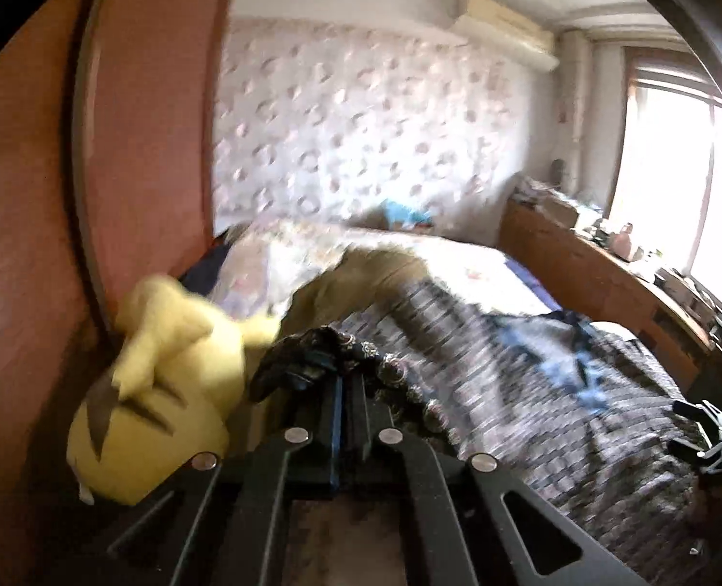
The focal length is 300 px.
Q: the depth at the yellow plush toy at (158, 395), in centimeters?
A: approximately 29.6 centimeters
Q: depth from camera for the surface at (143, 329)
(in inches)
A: approximately 12.4 inches
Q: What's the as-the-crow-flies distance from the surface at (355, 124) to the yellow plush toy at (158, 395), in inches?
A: approximately 75.1 inches
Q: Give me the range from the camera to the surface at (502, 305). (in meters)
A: approximately 1.037 meters
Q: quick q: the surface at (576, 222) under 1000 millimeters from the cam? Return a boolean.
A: false
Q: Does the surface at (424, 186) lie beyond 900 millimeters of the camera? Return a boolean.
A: true
